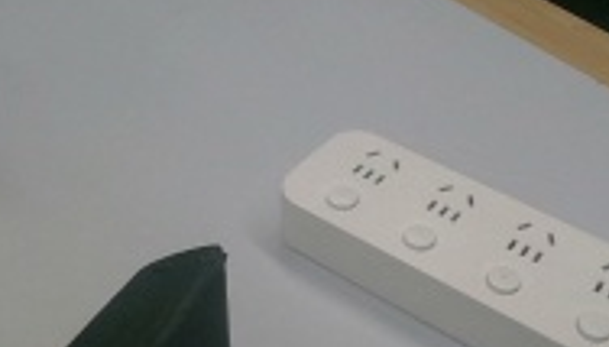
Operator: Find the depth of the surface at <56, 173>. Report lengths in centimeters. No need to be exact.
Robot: 38
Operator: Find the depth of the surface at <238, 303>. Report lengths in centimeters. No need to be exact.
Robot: 32
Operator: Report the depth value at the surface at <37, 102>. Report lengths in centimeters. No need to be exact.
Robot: 43
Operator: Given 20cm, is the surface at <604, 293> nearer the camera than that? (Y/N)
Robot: N
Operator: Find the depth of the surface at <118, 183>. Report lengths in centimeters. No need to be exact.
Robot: 38
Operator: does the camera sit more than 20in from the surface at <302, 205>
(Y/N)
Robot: N
